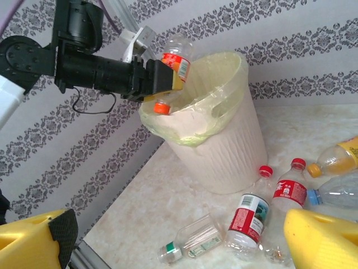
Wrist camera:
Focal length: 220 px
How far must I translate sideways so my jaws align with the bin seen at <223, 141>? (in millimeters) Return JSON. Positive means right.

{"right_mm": 98}

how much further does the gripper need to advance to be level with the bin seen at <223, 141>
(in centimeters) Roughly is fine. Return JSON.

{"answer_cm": 36}

